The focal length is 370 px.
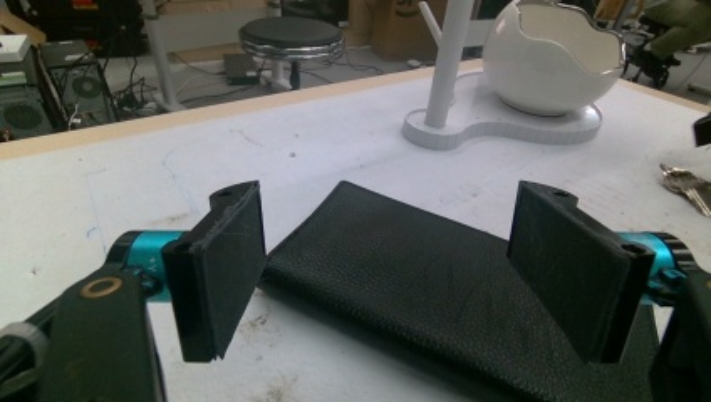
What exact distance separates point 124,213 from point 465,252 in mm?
215

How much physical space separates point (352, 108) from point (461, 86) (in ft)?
0.467

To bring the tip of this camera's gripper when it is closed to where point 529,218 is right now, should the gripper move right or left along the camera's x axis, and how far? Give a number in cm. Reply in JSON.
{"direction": "right", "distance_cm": 3.8}

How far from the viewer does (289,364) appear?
16.5cm

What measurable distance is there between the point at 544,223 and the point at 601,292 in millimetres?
23

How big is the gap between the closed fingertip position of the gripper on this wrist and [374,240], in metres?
0.093

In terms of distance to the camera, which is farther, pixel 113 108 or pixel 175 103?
pixel 175 103

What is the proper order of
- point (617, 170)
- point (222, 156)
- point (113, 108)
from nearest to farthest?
point (222, 156), point (617, 170), point (113, 108)

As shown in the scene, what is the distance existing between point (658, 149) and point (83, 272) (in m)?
0.498

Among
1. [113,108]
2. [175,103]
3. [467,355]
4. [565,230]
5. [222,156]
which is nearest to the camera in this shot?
[565,230]

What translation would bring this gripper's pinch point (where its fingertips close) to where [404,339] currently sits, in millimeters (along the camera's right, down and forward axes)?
(12, 54, 48)

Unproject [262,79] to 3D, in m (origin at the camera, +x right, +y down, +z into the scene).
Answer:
(-0.518, -0.675, 2.015)

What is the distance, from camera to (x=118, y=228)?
224 mm

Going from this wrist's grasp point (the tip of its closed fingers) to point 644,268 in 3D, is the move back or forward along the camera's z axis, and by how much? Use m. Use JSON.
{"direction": "back", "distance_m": 0.046}

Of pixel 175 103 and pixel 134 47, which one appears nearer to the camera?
pixel 175 103

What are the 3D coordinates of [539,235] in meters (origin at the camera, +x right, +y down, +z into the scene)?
(0.048, 0.009, 0.095)

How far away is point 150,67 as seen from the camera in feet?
6.609

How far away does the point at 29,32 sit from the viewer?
1816 mm

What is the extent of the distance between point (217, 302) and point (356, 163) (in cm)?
23.5

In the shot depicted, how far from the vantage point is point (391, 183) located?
0.931 feet

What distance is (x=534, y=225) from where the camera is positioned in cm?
9.7

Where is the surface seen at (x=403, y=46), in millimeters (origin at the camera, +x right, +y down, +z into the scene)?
(323, -1058, 2475)

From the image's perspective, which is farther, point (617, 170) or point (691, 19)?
point (691, 19)

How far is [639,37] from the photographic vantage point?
7.633 ft

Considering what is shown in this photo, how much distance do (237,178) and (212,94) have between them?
180.9 cm

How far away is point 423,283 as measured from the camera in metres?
0.184

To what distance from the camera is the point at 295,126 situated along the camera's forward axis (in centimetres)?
34.7
